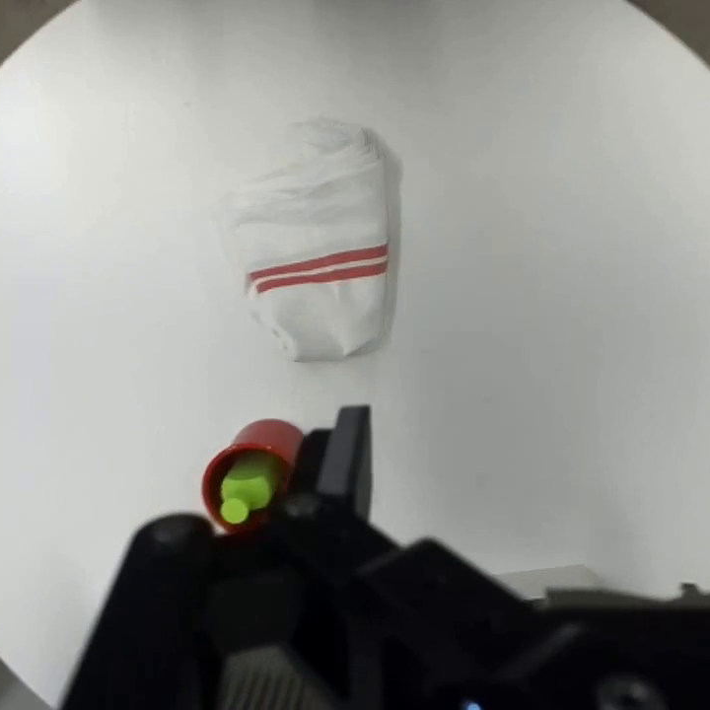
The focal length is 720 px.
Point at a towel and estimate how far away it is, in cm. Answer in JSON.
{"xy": [326, 217], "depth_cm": 61.7}
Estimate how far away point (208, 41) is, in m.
0.603
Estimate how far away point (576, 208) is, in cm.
62.7
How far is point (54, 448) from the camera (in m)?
0.702
